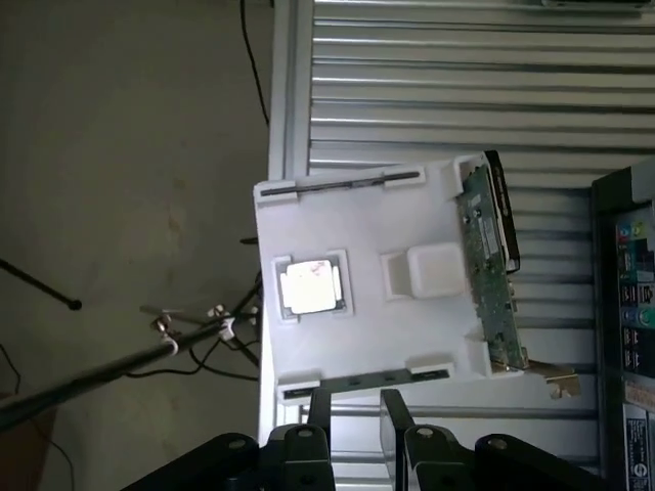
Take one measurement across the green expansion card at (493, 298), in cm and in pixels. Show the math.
Real size ≈ 14.7 cm
Endpoints: (469, 176), (507, 366)
Size in pixels = √((507 − 469)² + (366 − 176)²) = 194 px
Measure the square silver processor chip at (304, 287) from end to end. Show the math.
Real size ≈ 4.9 cm
Endpoints: (281, 290), (339, 283)
Size in pixels = √((339 − 281)² + (290 − 283)²) = 58 px
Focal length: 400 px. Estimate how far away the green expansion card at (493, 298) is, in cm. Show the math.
Distance = focal length × real size / size in pixels = 400 × 14.7 / 194 = 30.3 cm
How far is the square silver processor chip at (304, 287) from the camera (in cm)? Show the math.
Distance = focal length × real size / size in pixels = 400 × 4.9 / 58 = 33.8 cm
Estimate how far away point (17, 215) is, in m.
1.29
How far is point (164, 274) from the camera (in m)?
1.25
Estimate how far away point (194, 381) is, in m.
1.21
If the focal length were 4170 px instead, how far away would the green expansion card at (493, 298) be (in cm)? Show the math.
Distance = focal length × real size / size in pixels = 4170 × 14.7 / 194 = 316.0 cm
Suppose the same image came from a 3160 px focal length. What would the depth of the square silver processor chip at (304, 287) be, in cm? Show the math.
Distance = focal length × real size / size in pixels = 3160 × 4.9 / 58 = 267.0 cm
